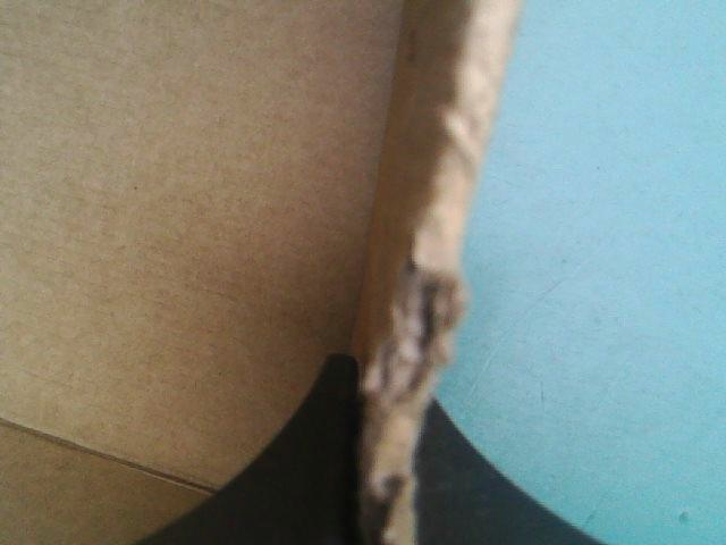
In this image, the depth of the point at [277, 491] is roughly 7.0 cm.
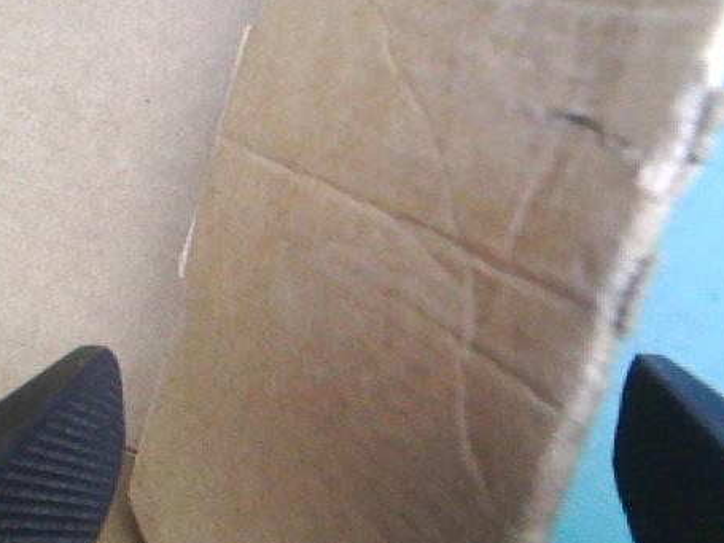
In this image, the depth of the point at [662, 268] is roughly 20.1 cm.
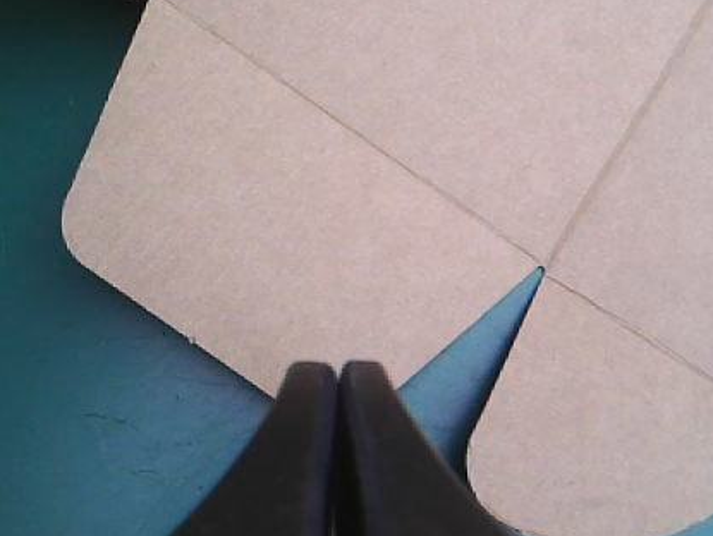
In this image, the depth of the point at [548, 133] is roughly 33.8 cm.
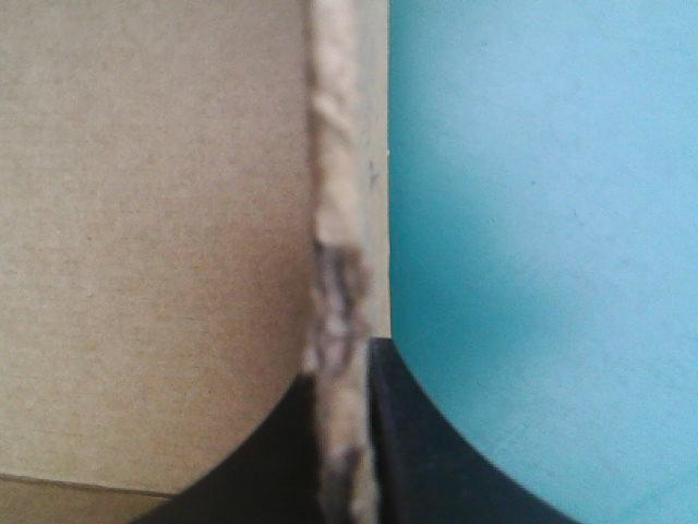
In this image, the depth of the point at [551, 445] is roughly 18.1 cm.
